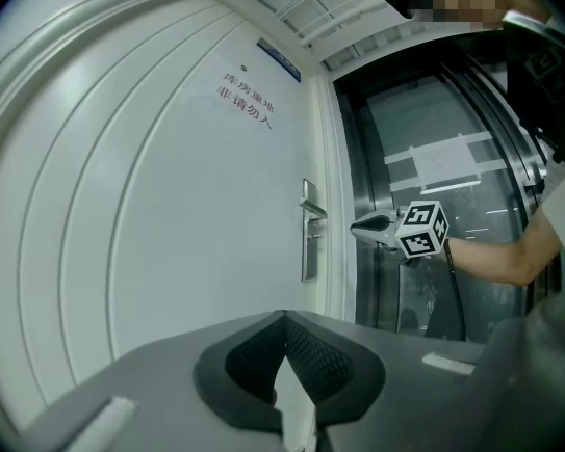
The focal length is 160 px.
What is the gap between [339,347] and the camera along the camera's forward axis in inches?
2.28

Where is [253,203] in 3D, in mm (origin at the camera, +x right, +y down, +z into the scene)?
(-68, -53, 359)

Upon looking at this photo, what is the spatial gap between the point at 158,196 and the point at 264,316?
0.841ft

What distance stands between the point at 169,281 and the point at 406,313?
3.013 ft

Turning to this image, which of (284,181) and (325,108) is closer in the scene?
(284,181)

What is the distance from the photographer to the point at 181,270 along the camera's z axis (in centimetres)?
23.2

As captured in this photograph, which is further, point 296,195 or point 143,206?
point 296,195

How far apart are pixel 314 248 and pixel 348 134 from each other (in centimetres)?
83.5

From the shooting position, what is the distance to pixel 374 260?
730mm

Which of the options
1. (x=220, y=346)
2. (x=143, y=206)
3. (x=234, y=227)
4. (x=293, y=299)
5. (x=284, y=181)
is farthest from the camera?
(x=284, y=181)

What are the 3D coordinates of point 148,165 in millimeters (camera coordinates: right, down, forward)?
(-226, -105, 210)

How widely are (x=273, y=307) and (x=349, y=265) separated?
368 millimetres

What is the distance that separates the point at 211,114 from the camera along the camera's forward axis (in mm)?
303

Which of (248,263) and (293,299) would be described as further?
(293,299)

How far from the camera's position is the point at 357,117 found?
94.4 cm

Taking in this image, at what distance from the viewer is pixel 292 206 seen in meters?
0.459

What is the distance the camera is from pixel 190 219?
25.6 cm

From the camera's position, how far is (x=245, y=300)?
30.6 centimetres

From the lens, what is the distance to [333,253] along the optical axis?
0.518 m

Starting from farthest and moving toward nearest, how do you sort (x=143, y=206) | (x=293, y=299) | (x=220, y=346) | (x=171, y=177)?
(x=293, y=299)
(x=171, y=177)
(x=143, y=206)
(x=220, y=346)

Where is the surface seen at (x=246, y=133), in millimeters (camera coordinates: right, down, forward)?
(-93, -239, 368)

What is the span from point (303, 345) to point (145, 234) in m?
0.264

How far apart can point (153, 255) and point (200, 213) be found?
0.354 feet
